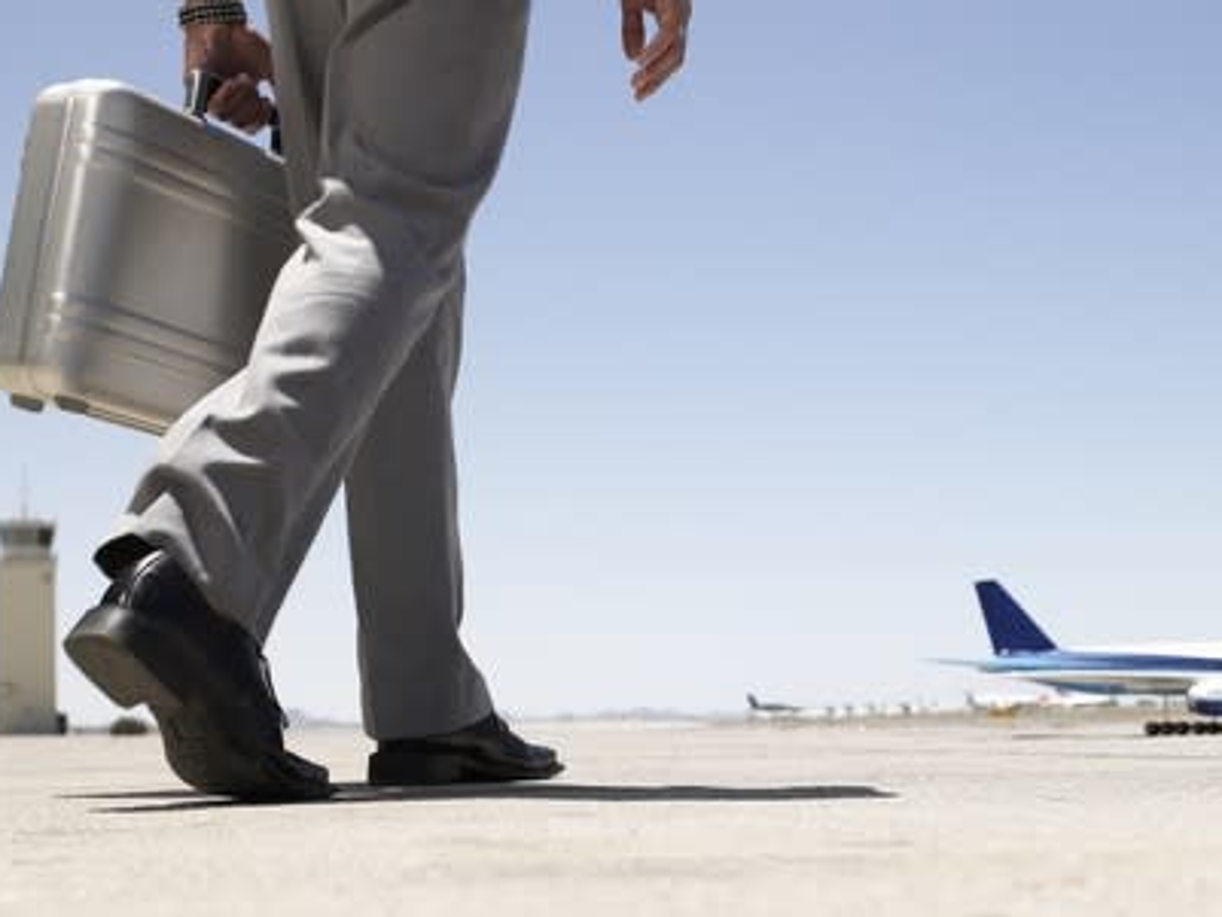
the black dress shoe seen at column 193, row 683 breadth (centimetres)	12
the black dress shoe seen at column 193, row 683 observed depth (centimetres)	222
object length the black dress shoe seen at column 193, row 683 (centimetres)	28
